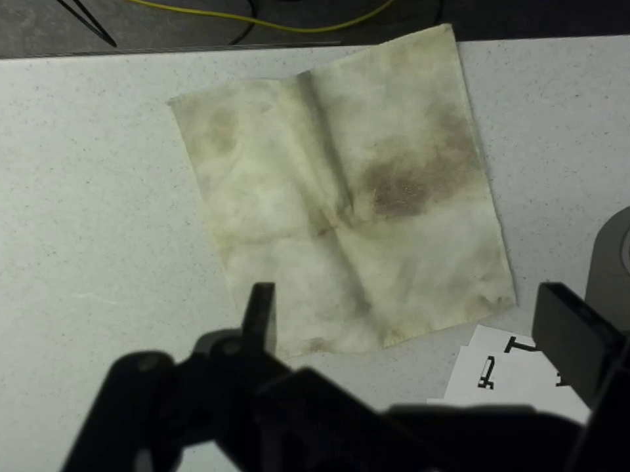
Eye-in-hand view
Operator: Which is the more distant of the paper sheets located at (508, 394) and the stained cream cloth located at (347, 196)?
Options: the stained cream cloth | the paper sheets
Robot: the paper sheets
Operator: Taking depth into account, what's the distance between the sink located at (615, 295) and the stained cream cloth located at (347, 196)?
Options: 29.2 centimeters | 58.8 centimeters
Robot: 29.2 centimeters
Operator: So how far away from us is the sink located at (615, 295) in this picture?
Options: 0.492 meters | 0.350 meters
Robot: 0.492 meters
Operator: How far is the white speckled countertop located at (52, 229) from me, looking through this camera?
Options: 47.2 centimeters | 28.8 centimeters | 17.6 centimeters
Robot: 47.2 centimeters
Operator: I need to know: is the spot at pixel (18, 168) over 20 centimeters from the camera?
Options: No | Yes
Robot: Yes
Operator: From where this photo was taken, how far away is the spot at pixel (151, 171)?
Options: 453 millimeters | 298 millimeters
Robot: 453 millimeters
